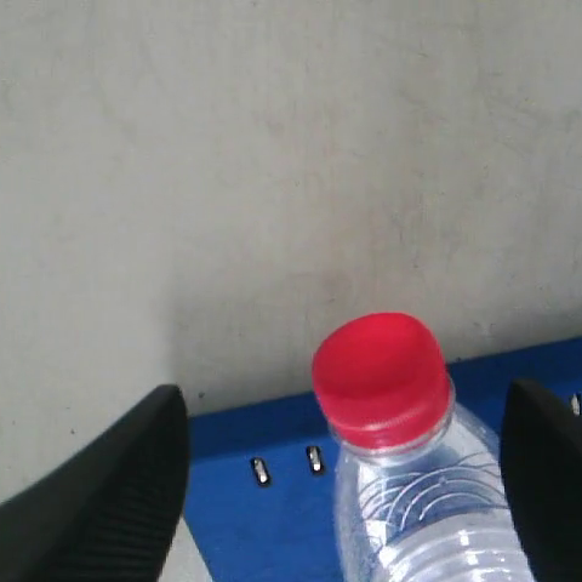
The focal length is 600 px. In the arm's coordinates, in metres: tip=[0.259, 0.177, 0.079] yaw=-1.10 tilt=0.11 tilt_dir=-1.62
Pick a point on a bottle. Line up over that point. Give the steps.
Bottle: pixel (421, 509)
Spot straight below the gripper: (319, 256)
Offset right in the image ≈ 0.023 m
Offset up in the image ≈ -0.042 m
Image right, in the arm's axes = (cos(yaw), sin(yaw)) = (cos(-1.10), sin(-1.10)) = (0.454, -0.891)
Image up, in the arm's axes = (-sin(yaw), cos(yaw)) = (0.891, 0.454)
Move = offset right × image right + offset up × image up = 0.023 × (0.454, -0.891) + (-0.042) × (0.891, 0.454) = (-0.027, -0.040) m
Target = tip + move = (0.259, 0.177) + (-0.027, -0.040) = (0.232, 0.137) m
Distance to move = √((-0.027)² + (-0.040)²) = 0.048 m
Lined up before moving (within 0.02 m)? 0.048 ≥ 0.02, so no
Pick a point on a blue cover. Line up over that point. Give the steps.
Blue cover: pixel (257, 534)
Spot straight below the gripper: (319, 256)
Offset right in the image ≈ -0.022 m
Offset up in the image ≈ -0.099 m
Image right, in the arm's axes = (cos(yaw), sin(yaw)) = (cos(-1.10), sin(-1.10)) = (0.454, -0.891)
Image up, in the arm's axes = (-sin(yaw), cos(yaw)) = (0.891, 0.454)
Move = offset right × image right + offset up × image up = -0.022 × (0.454, -0.891) + (-0.099) × (0.891, 0.454) = (-0.098, -0.025) m
Target = tip + move = (0.259, 0.177) + (-0.098, -0.025) = (0.161, 0.152) m
Distance to move = √((-0.098)² + (-0.025)²) = 0.101 m
Lined up before moving (within 0.02 m)? 0.101 ≥ 0.02, so no
